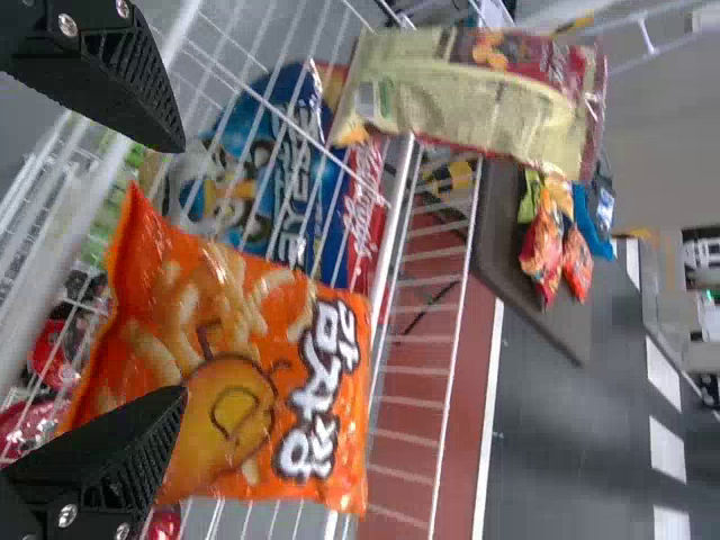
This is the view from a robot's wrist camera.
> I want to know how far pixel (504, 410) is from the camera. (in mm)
2523 mm
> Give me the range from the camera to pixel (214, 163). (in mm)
481 mm
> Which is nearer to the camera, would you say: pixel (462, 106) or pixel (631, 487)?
pixel (462, 106)
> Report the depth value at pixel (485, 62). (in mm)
374 mm
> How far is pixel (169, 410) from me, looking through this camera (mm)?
140 mm
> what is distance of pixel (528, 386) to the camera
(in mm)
2756 mm
